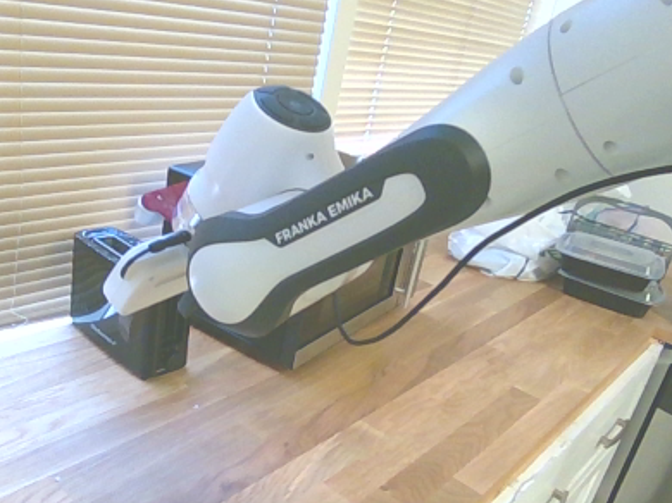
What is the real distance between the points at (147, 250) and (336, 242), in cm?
22.8
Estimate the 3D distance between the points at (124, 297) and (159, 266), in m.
0.05
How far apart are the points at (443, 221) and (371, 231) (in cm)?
4.7
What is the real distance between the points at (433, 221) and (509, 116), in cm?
7.5
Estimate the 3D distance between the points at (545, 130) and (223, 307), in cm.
25.6
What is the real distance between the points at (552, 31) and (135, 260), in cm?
38.5
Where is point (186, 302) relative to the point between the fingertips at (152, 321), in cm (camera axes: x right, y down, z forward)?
4.0, -2.3, 1.0
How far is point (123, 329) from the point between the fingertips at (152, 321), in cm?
5.2
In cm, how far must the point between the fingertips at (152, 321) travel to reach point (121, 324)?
5.4
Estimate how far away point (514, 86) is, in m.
0.41
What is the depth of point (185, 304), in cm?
83.4
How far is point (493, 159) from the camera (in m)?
0.41
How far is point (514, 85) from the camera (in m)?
0.41
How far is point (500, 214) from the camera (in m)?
0.44
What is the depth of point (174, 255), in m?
0.66
